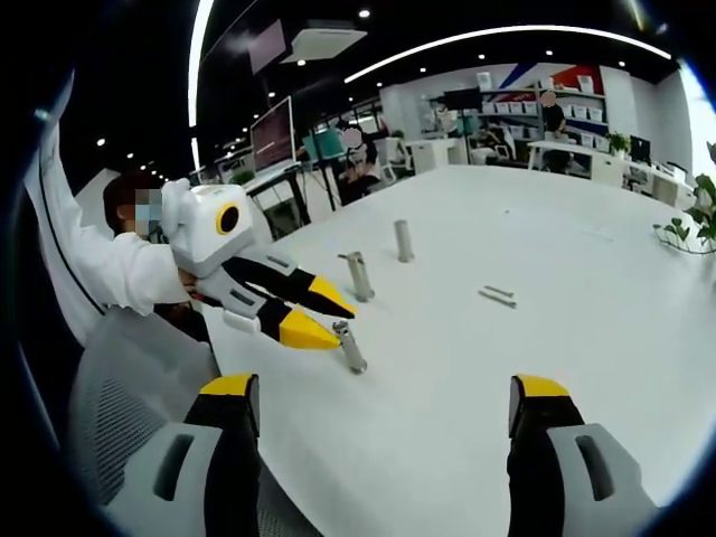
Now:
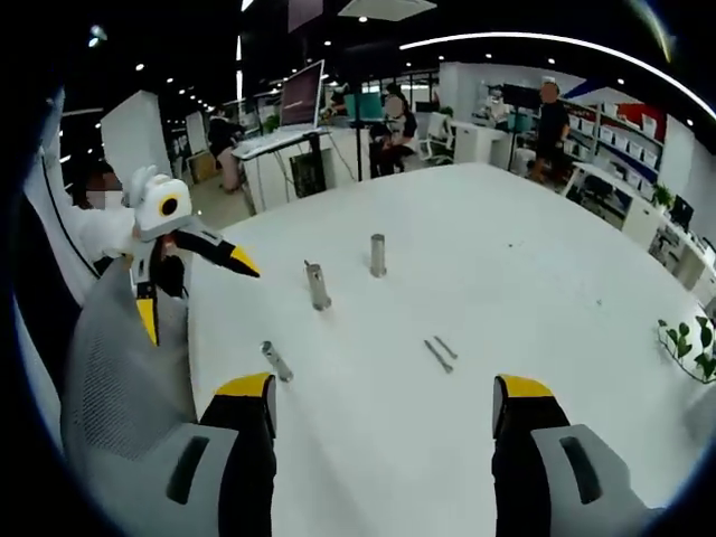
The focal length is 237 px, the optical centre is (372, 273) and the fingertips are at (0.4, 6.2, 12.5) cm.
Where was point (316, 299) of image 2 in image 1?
[360, 292]
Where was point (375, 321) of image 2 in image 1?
[425, 293]
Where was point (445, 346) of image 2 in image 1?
[498, 291]
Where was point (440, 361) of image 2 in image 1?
[500, 302]
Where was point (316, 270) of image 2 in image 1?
[357, 256]
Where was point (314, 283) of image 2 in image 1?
[357, 274]
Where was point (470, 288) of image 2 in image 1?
[492, 247]
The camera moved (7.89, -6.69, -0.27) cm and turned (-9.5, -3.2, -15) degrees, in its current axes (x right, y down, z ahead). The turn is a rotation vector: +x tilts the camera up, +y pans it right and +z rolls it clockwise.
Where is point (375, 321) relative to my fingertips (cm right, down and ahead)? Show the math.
Match in image 1: (425, 293)
Lens distortion: small
With the camera's turn undone = (425, 293) rotated by (9.5, 3.2, 15) degrees = (437, 269)
Shift in x = 437 − 375 = 62 px
Pixels from centre = 437 − 372 = 65 px
Depth = (focal length × move right − pixels from centre × move ahead) ÷ shift = (237 × 7.89 − 65 × (-0.27)) ÷ 62 = (1869.93 − (-17.55)) ÷ 62 = 1887.48 ÷ 62 = 30.4 cm
Right of the camera = (x − centre x) × depth ÷ focal length = (375 − 372) × 30.4 ÷ 237 = 0.4 cm
Down from the camera = (y − centre y) × depth ÷ focal length = (321 − 273) × 30.4 ÷ 237 = 6.2 cm
Offset = (right, down, depth) − fingertips = (0.4, 6.2, 30.4) − (0.4, 6.2, 12.5) = (0.0, 0.0, 17.9) cm
Is that point where the fingertips would close? no
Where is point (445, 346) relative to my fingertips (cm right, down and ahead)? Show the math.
Match in image 1: (498, 291)
Lens distortion: too large to triangulate
Estimated depth ≈ 26.5 cm
Right of the camera ≈ 8.7 cm
Down from the camera ≈ 8.8 cm
Offset = (right, down, depth) − fingertips = (8.7, 8.8, 26.5) − (0.4, 6.2, 12.5) = (8.3, 2.6, 14.0) cm
Is that point where the fingertips would close? no
